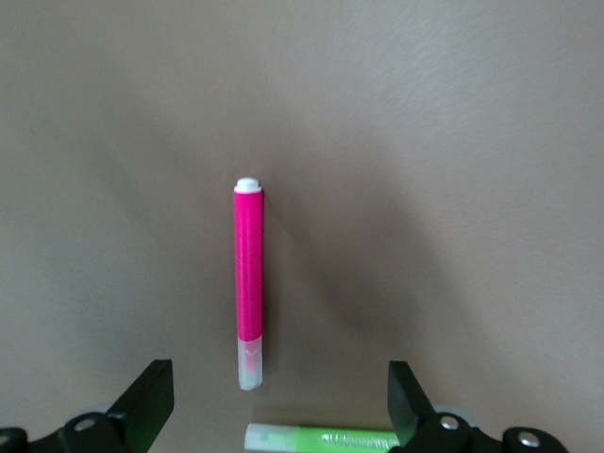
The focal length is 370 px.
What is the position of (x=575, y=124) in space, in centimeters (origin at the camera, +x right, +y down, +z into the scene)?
(13.0, -5.1, 17.5)

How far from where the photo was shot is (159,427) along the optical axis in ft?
0.450

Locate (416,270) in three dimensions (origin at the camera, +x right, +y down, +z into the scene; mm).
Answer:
(63, 23, 208)

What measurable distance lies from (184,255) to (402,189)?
0.138 m

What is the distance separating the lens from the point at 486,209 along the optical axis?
7.58 inches

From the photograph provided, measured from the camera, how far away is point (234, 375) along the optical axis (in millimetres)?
249

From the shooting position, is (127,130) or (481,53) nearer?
(481,53)

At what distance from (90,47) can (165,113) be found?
5.6cm

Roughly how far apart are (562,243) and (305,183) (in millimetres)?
140

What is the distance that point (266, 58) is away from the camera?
0.191 m

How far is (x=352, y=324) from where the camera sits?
8.79 inches

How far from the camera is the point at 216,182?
0.214 m

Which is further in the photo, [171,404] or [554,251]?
[554,251]

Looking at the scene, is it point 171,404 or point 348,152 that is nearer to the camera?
point 171,404

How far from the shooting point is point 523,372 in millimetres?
213

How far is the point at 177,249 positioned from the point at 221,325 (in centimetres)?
5.7

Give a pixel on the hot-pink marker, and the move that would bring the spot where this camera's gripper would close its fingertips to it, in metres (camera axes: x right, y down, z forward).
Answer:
(247, 274), offset (-0.023, -0.037, 0.050)

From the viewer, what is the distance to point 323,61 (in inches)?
7.35
